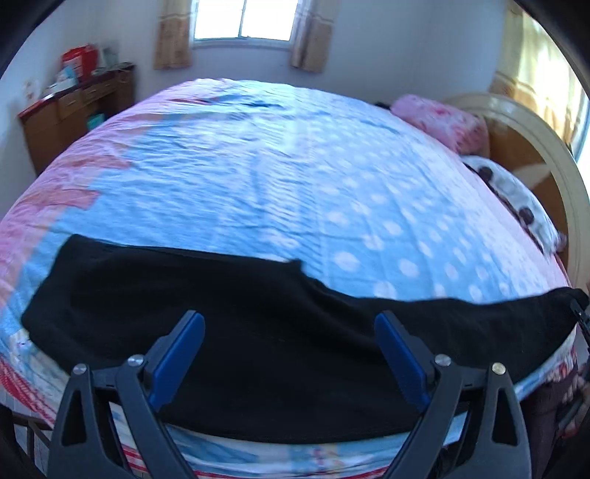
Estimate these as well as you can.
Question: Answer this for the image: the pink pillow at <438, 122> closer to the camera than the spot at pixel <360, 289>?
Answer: No

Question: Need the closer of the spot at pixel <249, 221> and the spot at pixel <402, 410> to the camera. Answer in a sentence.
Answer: Between the spot at pixel <249, 221> and the spot at pixel <402, 410>, the one more in the foreground is the spot at pixel <402, 410>.

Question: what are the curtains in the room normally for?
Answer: They're used to block light and give privacy at the windows.

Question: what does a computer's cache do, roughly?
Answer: It keeps recently or frequently used data close by so it can be accessed faster.

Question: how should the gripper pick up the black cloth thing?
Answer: Pinch it gently at an edge or corner and lift slowly so it doesn't drag the bedding along.

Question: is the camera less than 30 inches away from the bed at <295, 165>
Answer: Yes

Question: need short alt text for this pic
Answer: Robot grippers over a black garment on a bed

